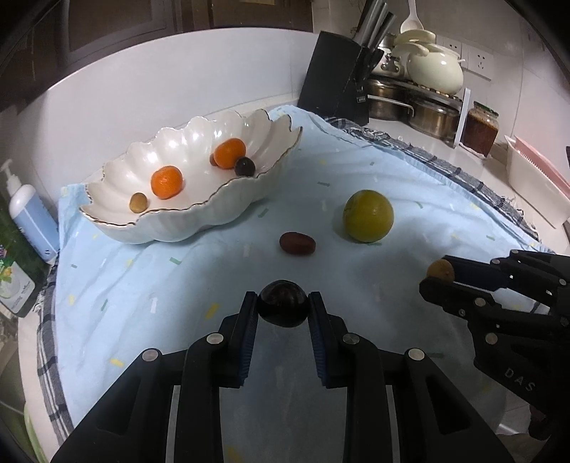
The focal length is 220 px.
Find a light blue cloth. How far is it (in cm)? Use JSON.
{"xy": [123, 299], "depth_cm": 16.1}
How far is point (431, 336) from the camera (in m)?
0.13
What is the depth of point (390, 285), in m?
0.16
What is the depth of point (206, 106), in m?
0.35
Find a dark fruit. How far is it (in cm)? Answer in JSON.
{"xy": [281, 302], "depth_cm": 10.9}
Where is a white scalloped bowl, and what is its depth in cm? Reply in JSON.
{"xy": [214, 196], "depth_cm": 14.9}
